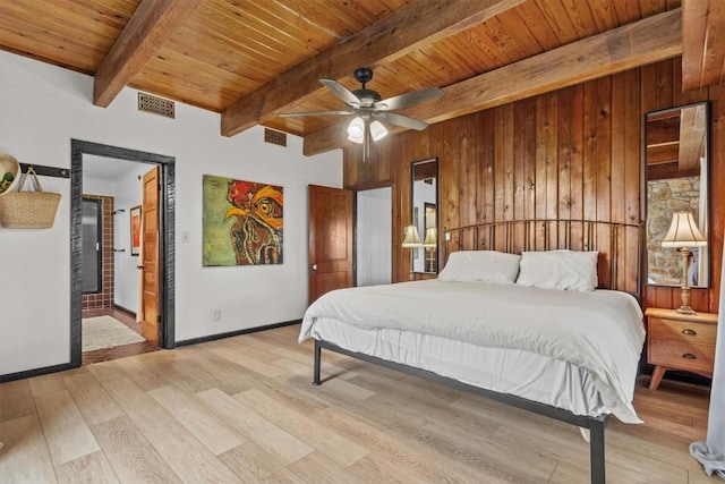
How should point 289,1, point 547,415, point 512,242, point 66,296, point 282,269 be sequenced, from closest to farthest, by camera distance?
point 547,415 → point 289,1 → point 66,296 → point 512,242 → point 282,269

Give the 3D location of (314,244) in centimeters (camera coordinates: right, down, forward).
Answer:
(-73, 3, 540)

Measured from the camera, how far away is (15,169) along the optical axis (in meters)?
3.03

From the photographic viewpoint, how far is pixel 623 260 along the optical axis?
3.42 m

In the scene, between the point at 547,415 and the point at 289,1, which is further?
the point at 289,1

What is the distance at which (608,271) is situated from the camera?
348cm

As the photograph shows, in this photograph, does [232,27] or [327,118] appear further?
[327,118]

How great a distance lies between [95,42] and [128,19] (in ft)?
1.80

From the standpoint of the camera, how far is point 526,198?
4.03m

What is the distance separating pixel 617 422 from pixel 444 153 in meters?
3.39

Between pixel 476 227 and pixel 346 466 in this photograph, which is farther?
pixel 476 227

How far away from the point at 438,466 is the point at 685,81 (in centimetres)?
347

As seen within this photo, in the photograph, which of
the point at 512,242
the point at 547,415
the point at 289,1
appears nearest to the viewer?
the point at 547,415

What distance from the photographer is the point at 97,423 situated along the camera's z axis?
2340 millimetres

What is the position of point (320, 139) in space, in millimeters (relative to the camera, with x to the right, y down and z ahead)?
(-617, -1481, 5207)

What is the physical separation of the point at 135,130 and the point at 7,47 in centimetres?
109

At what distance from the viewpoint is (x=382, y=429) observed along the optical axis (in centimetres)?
228

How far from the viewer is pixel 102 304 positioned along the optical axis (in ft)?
22.3

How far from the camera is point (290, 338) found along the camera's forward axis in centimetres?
451

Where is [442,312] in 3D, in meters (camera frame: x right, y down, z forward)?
(0.50, 0.44, 2.26)

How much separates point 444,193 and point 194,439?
3.77m

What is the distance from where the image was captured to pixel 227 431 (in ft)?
7.36

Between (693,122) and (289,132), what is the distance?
14.8 ft
